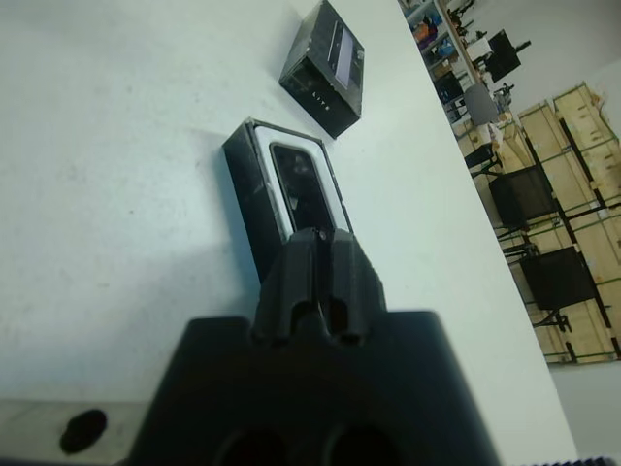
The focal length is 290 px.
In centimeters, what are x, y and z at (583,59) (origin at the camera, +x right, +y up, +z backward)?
(302.1, 217.4, -316.9)

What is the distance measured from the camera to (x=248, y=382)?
4.9 centimetres

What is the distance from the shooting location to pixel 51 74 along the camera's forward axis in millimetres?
88

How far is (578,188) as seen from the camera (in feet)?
8.053

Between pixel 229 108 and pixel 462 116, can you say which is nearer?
pixel 229 108

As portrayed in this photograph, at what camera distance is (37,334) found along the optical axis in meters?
0.067

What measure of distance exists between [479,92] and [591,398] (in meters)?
2.593

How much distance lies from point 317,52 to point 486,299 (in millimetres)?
335

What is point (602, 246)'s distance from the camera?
2211 millimetres

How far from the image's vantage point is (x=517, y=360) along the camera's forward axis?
37.5 centimetres

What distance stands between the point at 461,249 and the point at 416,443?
1.166 ft

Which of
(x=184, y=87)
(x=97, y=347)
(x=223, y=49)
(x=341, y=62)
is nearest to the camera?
(x=97, y=347)

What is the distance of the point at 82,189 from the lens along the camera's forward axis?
85 mm

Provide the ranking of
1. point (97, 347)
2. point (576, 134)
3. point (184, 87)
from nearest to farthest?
1. point (97, 347)
2. point (184, 87)
3. point (576, 134)

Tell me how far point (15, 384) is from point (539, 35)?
205.32 inches

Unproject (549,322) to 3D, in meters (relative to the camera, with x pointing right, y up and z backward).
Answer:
(1.774, -0.572, -2.210)

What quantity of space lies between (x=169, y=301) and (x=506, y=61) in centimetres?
493.1

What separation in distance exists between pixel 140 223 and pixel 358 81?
19.3 cm

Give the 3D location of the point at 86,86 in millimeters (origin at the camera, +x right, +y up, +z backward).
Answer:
(-79, 55, -95)

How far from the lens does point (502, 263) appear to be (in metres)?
0.502

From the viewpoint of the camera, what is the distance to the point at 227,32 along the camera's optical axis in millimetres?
163

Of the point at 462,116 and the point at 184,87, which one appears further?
the point at 462,116

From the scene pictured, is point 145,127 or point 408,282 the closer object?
point 145,127
